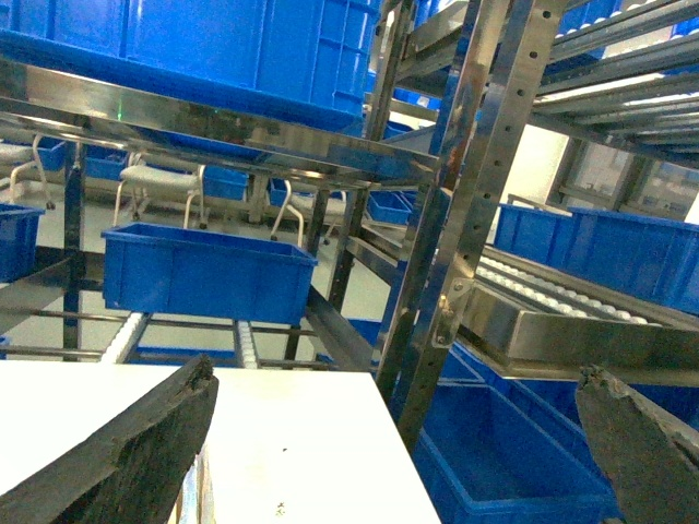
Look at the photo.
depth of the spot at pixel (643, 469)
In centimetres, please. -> 8.1 cm.
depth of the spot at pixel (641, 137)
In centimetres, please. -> 145.5 cm.
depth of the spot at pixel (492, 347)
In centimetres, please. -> 68.7 cm.
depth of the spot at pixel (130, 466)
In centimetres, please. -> 7.0 cm.
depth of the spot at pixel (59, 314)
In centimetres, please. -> 101.5 cm.
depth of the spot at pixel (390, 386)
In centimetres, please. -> 72.5 cm.
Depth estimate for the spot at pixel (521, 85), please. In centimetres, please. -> 61.9 cm.
